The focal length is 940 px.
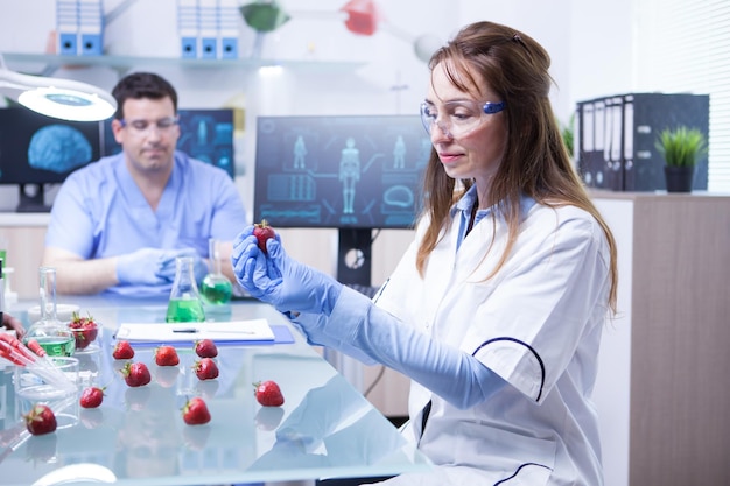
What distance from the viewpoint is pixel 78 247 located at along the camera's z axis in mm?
3105

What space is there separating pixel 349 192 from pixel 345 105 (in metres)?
1.93

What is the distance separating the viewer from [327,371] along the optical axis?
5.51 ft

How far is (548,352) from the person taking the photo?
1.50m

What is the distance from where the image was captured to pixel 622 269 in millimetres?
2973

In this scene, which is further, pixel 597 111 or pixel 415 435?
pixel 597 111

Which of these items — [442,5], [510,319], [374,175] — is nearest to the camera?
[510,319]

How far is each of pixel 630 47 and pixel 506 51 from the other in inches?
98.4

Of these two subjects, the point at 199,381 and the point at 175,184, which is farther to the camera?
the point at 175,184

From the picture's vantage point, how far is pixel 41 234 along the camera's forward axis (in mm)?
3957

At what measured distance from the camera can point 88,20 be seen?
421 centimetres

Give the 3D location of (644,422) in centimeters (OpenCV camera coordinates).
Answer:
(86, 55, 290)

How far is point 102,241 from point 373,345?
191 cm

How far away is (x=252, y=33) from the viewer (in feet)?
14.8

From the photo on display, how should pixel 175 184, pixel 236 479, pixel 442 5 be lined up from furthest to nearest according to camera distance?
pixel 442 5 > pixel 175 184 > pixel 236 479

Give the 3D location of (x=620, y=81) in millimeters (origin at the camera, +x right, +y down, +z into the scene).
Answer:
(1078, -683, 3955)

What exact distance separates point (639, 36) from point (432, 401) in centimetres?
268

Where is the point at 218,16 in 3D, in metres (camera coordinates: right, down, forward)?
(-0.67, -1.03, 4.29)

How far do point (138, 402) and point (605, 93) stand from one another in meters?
3.00

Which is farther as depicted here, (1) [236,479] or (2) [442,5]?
(2) [442,5]

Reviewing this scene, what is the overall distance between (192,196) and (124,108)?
1.26 feet

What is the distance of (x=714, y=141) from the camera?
11.4 ft

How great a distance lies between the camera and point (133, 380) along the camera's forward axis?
1519mm
